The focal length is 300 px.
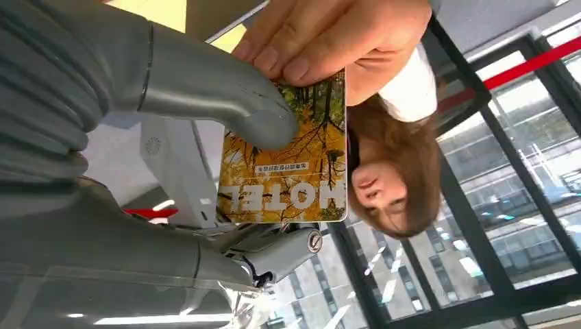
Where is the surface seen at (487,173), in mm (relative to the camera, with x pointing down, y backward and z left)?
(58, -2655, -1774)

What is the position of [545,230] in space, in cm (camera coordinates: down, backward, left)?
(53.5, -244.7, -211.9)

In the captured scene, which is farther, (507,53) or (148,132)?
(507,53)

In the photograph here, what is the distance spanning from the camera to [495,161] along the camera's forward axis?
2.64m

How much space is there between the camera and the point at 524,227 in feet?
8.20

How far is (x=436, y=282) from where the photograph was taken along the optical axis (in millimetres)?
2800

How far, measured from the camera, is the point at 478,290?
2.65 metres

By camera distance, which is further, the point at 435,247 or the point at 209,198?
the point at 435,247

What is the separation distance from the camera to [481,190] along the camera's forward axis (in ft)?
8.72

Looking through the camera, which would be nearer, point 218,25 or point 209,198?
point 218,25

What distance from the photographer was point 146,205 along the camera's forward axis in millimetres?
3203

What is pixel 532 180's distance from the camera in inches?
98.93

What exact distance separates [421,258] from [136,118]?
9.068 feet

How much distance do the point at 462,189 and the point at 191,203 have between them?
2.48 metres

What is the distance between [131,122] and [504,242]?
313.3 centimetres

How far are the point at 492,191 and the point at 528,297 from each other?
0.90 meters

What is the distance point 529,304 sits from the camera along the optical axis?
2443mm
